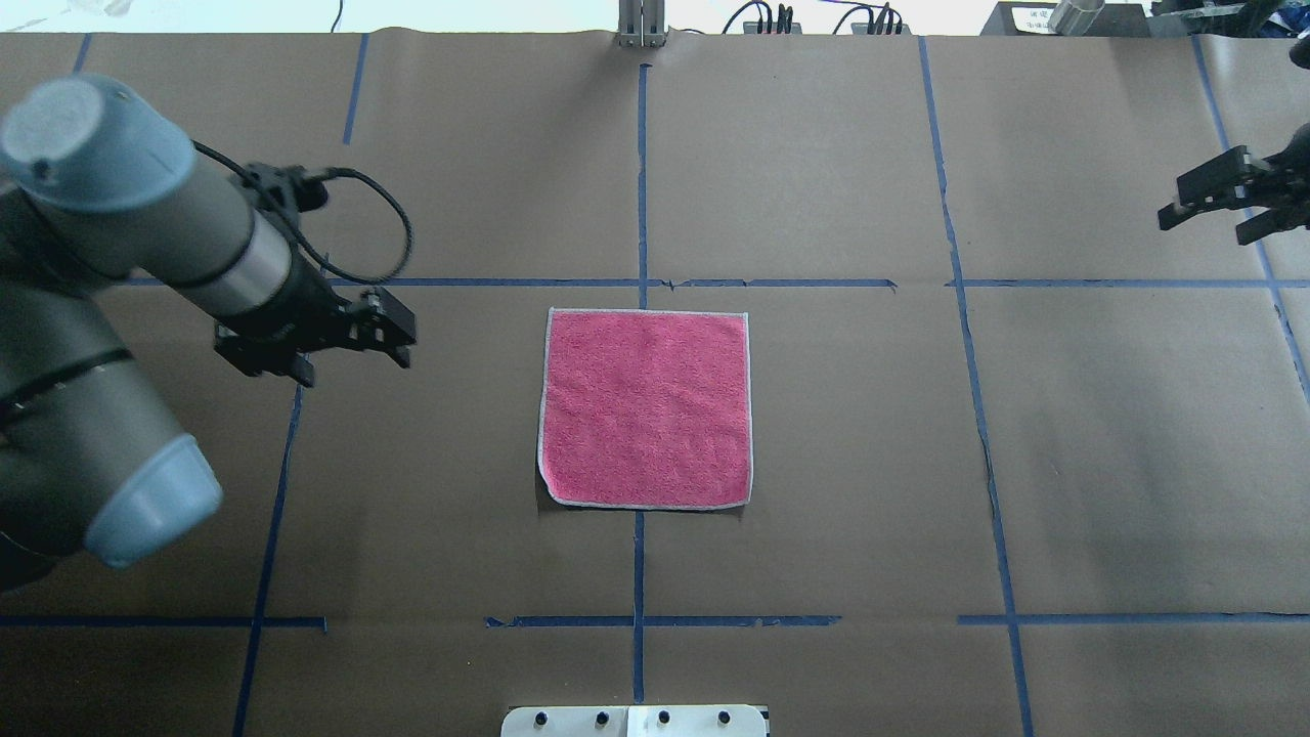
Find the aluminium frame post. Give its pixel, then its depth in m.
(641, 22), 0.989 m
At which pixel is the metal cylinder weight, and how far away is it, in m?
(1070, 17), 1.078 m
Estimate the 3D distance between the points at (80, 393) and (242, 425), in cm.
45.8
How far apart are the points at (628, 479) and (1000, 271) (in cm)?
53.7
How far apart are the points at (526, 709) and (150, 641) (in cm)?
39.7
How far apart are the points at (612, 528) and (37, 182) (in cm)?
56.9
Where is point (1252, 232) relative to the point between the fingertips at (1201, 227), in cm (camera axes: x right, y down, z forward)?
4.6, 0.6, -0.5
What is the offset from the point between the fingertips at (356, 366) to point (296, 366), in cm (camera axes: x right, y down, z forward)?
-4.4, 0.0, -2.4
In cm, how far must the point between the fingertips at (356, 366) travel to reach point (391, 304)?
10.7
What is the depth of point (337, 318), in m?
0.57
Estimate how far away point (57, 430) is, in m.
0.39
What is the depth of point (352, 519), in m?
0.79
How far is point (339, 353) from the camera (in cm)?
85.8
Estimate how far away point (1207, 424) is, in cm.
83.8
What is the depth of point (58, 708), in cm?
71.5
